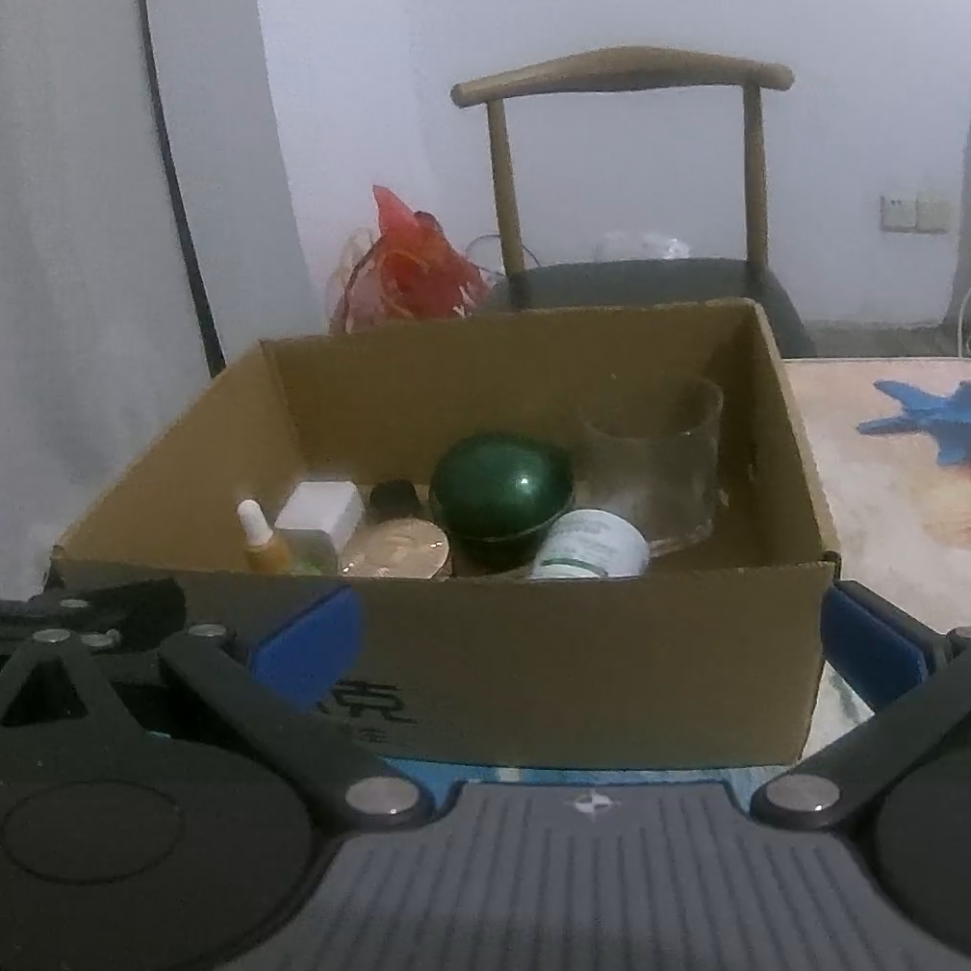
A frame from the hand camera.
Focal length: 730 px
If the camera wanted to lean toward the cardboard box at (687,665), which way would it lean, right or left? right
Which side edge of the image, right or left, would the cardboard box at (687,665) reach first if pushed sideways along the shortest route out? right
